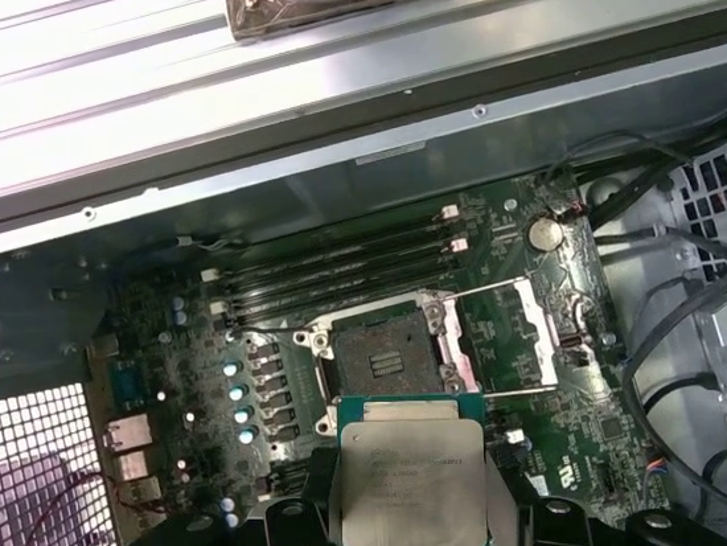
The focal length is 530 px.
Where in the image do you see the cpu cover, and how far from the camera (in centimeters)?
(512, 335), 31.7 centimeters

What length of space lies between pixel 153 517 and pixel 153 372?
8.3cm

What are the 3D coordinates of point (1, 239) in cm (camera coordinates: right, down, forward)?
(-12.4, -1.1, 18.2)

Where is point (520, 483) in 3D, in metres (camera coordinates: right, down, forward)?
(0.039, 0.052, 0.129)

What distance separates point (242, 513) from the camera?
316 millimetres

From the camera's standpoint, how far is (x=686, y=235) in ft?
1.037

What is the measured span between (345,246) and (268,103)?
11.7 centimetres

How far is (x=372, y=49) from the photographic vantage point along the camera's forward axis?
355mm

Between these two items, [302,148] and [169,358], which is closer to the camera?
[302,148]

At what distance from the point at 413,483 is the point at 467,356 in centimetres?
16.7

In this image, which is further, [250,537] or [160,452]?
[160,452]

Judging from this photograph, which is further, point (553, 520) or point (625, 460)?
point (625, 460)

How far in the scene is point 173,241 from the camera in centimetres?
28.2

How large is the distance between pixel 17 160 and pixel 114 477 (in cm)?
22.7

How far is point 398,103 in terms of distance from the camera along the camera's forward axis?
177 mm

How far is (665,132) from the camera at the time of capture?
1.022 feet

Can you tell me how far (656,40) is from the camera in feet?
0.569

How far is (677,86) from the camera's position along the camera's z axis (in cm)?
22.3
